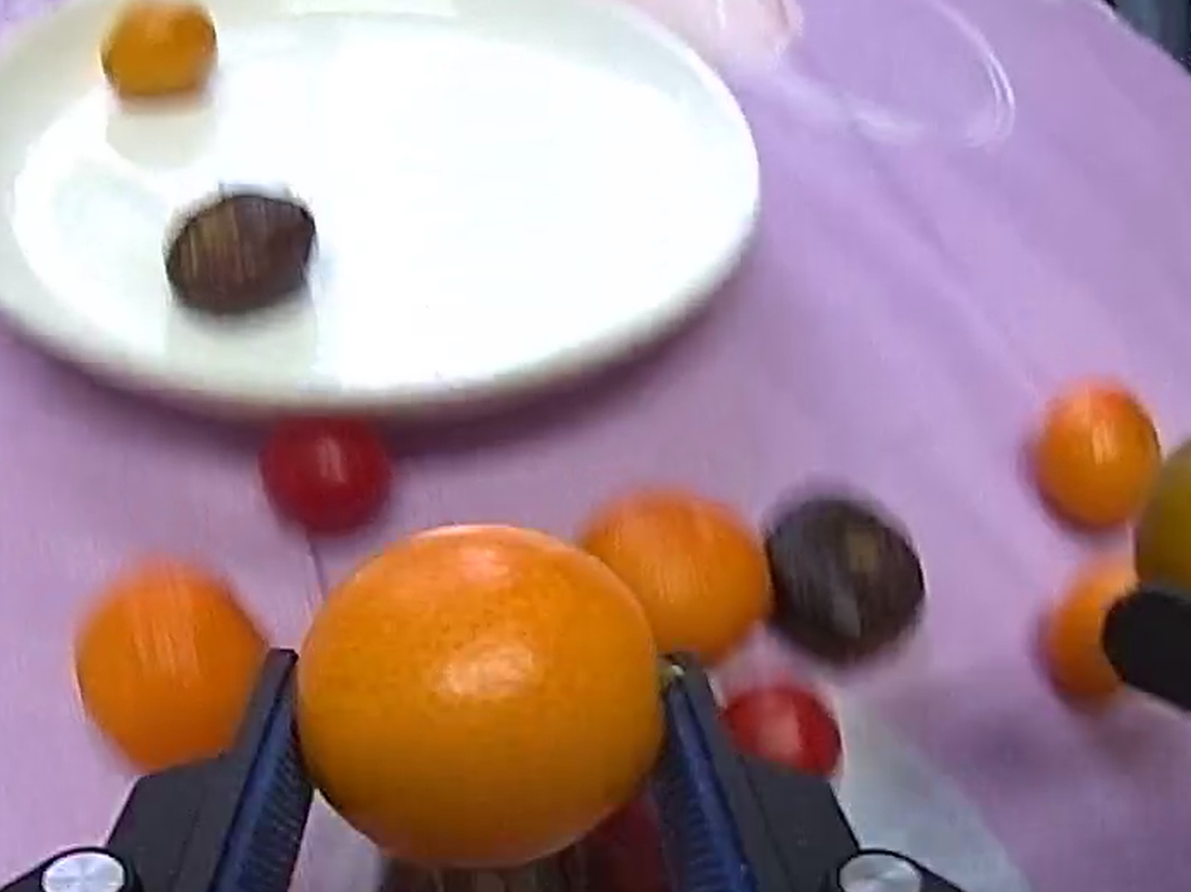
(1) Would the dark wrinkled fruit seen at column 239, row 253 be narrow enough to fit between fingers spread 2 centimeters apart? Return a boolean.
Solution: False
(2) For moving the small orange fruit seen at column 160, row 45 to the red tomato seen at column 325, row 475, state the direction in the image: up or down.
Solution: Down.
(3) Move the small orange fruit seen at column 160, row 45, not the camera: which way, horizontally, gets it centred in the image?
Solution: Right.
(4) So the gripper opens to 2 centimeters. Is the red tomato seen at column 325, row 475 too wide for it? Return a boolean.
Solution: True
